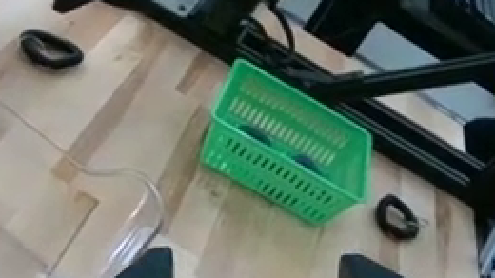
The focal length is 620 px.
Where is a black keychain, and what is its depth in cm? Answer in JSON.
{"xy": [48, 50], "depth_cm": 55.8}
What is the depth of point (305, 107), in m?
0.605
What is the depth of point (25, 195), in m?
0.442
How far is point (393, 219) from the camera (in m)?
0.617
